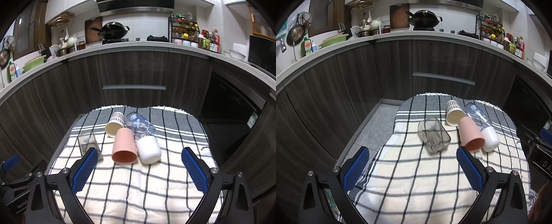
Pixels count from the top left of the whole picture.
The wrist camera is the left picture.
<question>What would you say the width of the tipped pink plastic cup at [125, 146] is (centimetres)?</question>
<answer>It's about 6.7 cm across.</answer>
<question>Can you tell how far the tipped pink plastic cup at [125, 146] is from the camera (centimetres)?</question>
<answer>Its depth is about 27.7 cm.</answer>
